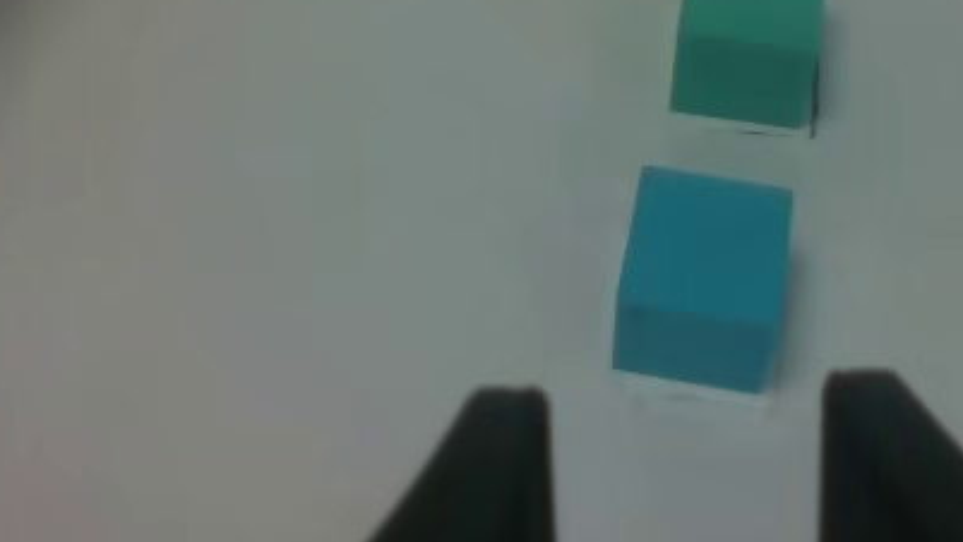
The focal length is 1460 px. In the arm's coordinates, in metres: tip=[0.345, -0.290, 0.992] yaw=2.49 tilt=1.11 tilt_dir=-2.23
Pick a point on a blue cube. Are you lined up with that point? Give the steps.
Blue cube: at (702, 274)
Spot straight below the gripper: below the picture
Error right in the picture ≈ 0.027 m
Error up in the picture ≈ 0.145 m
Picture right, in the arm's axes = (cos(yaw), sin(yaw)) = (cos(2.49), sin(2.49)) = (-0.795, 0.606)
Picture up, in the arm's axes = (-sin(yaw), cos(yaw)) = (-0.606, -0.795)
Move = error right × picture right + error up × picture up = 0.027 × (-0.795, 0.606) + 0.145 × (-0.606, -0.795) = (-0.109, -0.099) m
New position = tip + move = (0.345, -0.290) + (-0.109, -0.099) = (0.236, -0.389) m
Length of the move = √((-0.109)² + (-0.099)²) = 0.147 m
Lined up (within 0.02 m)? 0.147 ≥ 0.02, so no
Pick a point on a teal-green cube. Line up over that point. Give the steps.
Teal-green cube: at (750, 22)
Spot straight below the gripper: below the picture
Error right in the picture ≈ 0.046 m
Error up in the picture ≈ 0.227 m
Picture right, in the arm's axes = (cos(yaw), sin(yaw)) = (cos(2.49), sin(2.49)) = (-0.795, 0.606)
Picture up, in the arm's axes = (-sin(yaw), cos(yaw)) = (-0.606, -0.795)
Move = error right × picture right + error up × picture up = 0.046 × (-0.795, 0.606) + 0.227 × (-0.606, -0.795) = (-0.174, -0.153) m
New position = tip + move = (0.345, -0.290) + (-0.174, -0.153) = (0.171, -0.443) m
Length of the move = √((-0.174)² + (-0.153)²) = 0.232 m
Lined up before moving (within 0.02 m)? 0.232 ≥ 0.02, so no
